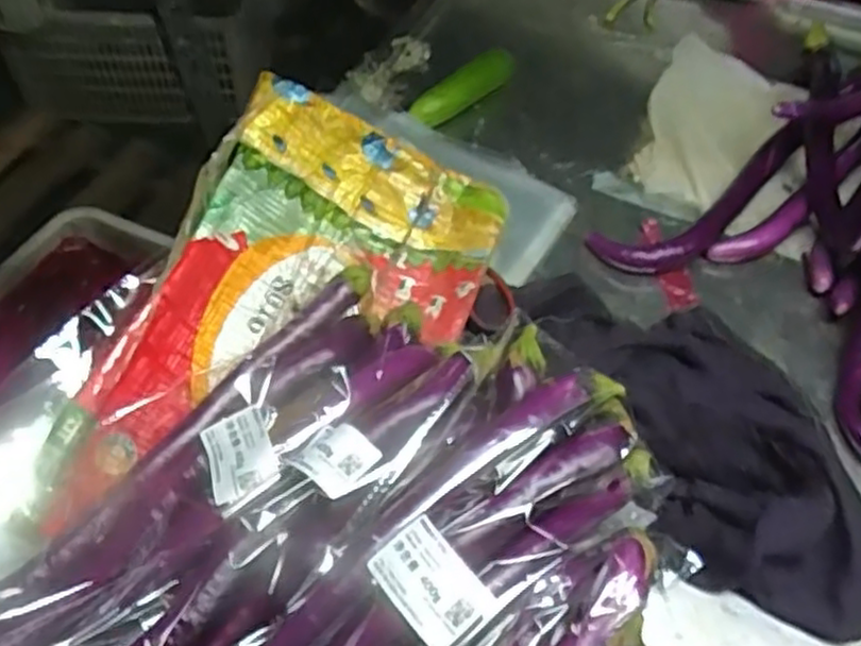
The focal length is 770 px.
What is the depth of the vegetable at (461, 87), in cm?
77.1
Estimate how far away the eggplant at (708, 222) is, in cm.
68.4
